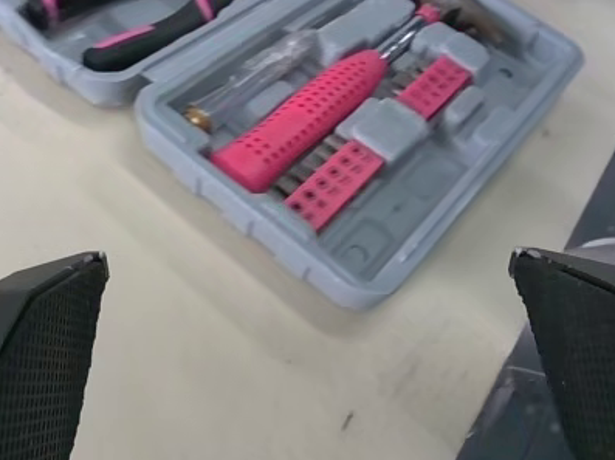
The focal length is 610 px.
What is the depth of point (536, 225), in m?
0.248
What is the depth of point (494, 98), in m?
0.276
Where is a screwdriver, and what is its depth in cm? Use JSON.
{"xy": [261, 154], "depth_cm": 22.0}
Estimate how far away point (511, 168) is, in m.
0.264
